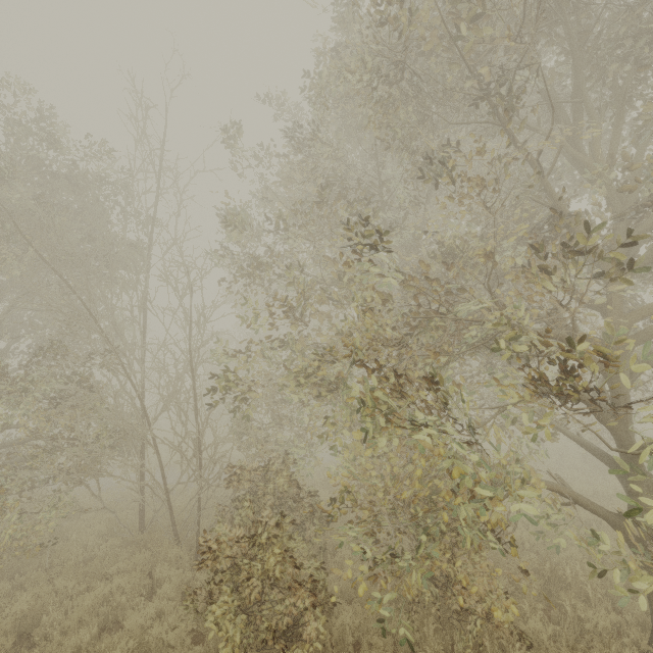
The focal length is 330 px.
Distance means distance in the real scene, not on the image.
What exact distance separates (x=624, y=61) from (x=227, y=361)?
31.7 ft

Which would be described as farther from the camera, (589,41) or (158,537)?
(158,537)

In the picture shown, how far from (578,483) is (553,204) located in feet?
40.6

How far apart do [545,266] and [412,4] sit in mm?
4044

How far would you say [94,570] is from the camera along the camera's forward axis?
7.71m

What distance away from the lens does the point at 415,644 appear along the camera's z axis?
5.76 m

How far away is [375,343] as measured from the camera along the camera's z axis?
5.49 metres

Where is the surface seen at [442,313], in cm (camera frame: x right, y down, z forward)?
(194, -21, 547)

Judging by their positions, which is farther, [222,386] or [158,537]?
[158,537]

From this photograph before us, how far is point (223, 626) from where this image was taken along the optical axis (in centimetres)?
464

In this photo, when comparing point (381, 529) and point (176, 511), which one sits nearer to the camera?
point (381, 529)

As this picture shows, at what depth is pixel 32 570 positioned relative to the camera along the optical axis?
25.5 feet

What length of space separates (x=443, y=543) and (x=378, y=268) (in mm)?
5470

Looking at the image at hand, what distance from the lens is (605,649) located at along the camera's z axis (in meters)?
5.07

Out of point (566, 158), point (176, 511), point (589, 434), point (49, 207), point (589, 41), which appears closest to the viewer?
point (589, 41)

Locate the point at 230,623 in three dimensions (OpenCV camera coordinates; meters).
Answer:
(-1.44, 4.44, 4.87)

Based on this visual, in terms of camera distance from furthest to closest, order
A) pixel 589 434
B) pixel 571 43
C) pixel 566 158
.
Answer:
pixel 589 434 > pixel 566 158 > pixel 571 43

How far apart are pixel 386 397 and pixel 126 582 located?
7.78 m

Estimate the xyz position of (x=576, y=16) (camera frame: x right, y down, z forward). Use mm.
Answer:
(4273, -5283, 5570)

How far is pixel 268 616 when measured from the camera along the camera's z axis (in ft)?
19.8

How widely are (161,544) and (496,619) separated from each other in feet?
26.9

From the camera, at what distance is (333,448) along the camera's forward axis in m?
6.36

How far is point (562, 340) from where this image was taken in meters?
5.46
